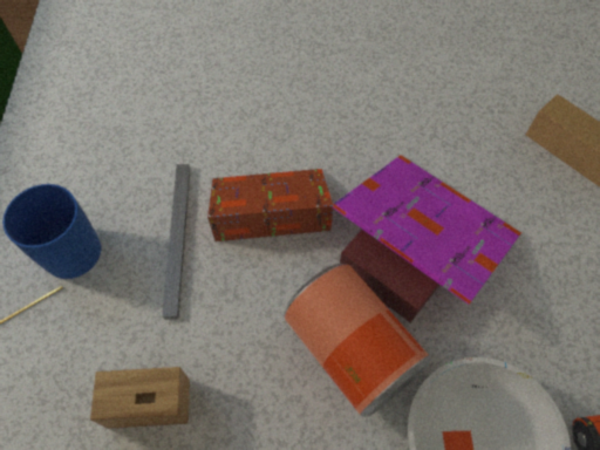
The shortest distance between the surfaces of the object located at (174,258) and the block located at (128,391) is 5.6 cm.
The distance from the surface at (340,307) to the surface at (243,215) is 13.3 cm.
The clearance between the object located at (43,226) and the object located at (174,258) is 6.8 cm.
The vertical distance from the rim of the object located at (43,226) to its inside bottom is 7.0 cm.
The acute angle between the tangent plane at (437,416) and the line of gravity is 90 degrees.
